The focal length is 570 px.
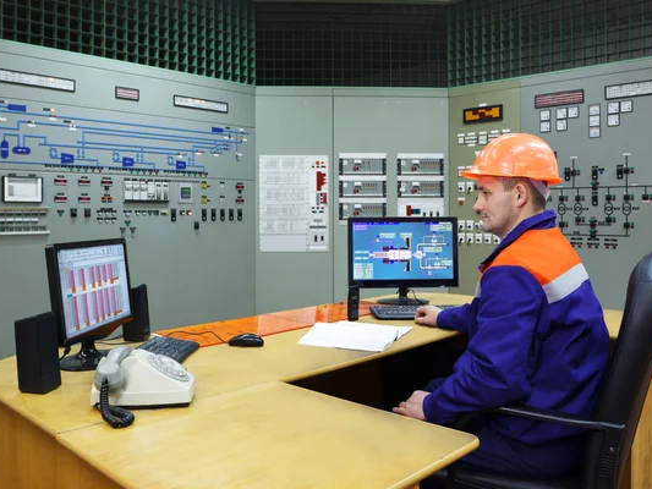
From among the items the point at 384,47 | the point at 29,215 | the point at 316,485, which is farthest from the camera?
the point at 384,47

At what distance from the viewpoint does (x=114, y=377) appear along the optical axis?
4.50 ft

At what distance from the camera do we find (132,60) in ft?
17.3

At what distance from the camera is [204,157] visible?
5.30 metres

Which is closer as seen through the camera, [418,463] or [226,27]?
[418,463]

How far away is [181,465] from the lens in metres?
1.10

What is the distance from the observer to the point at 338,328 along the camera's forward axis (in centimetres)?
233

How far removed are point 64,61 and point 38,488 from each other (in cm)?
388

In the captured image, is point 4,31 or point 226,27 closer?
point 4,31

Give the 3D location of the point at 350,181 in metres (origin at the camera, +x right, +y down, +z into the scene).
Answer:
(0.24, -0.62, 5.64)

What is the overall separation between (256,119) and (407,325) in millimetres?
3698

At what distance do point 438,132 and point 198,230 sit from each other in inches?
100

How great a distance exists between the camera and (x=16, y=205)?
4.26m

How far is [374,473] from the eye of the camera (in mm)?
1058

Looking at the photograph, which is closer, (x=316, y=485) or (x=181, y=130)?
(x=316, y=485)

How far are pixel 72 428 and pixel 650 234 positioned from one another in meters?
4.74

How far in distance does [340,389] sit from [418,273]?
2.40ft

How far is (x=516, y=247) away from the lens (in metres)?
1.59

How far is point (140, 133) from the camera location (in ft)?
16.1

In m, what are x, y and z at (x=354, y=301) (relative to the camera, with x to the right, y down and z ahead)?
(0.13, 0.26, 2.61)

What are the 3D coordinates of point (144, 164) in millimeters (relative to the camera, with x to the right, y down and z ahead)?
(-1556, -689, 4938)

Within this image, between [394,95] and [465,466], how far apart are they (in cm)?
460

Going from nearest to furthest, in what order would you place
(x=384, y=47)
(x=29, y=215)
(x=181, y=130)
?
1. (x=29, y=215)
2. (x=181, y=130)
3. (x=384, y=47)
